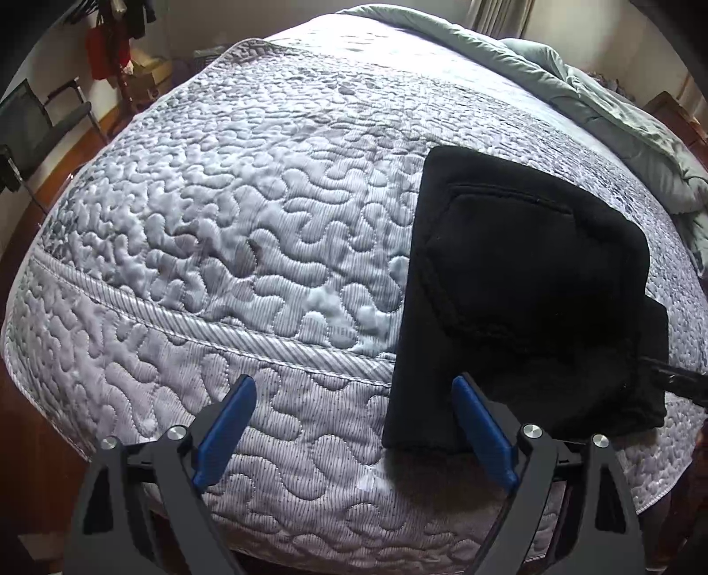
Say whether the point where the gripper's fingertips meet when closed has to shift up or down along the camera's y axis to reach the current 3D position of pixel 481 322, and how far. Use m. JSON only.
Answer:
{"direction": "up", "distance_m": 0.024}

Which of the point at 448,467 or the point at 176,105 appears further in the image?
the point at 176,105

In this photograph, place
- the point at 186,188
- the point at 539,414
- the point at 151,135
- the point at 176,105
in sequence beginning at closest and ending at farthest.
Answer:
1. the point at 539,414
2. the point at 186,188
3. the point at 151,135
4. the point at 176,105

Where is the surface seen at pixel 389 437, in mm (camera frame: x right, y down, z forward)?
(17, 65, 118)

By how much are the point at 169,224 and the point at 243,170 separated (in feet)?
0.259

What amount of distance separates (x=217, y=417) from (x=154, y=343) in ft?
0.340

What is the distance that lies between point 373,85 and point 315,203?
0.305 metres

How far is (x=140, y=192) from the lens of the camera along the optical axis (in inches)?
7.23

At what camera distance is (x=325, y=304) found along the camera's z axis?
0.551 ft

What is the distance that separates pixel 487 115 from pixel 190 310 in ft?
1.697

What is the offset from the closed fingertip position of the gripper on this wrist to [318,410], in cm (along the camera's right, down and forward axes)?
(-1.9, 2.5, 1.0)

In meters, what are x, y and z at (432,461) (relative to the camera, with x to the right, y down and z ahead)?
(0.045, 0.092, 0.133)

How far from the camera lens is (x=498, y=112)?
382mm

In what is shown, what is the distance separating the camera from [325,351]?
0.157 meters

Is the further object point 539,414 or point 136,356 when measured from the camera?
point 136,356

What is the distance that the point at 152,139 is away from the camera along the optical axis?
22.6 cm

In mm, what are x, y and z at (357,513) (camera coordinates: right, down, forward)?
(2, 116, 116)

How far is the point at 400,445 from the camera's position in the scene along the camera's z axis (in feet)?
0.379

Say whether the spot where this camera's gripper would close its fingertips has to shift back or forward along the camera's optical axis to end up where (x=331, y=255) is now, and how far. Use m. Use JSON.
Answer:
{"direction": "forward", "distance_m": 0.048}

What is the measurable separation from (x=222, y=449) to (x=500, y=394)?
5.01 inches

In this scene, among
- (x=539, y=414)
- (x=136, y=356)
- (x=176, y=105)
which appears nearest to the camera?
(x=539, y=414)

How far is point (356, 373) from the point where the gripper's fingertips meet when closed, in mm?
24

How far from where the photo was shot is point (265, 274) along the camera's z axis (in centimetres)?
17.2

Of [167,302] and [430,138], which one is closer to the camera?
[167,302]

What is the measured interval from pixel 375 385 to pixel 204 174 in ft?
0.739

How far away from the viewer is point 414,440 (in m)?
0.112

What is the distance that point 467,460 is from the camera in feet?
0.437
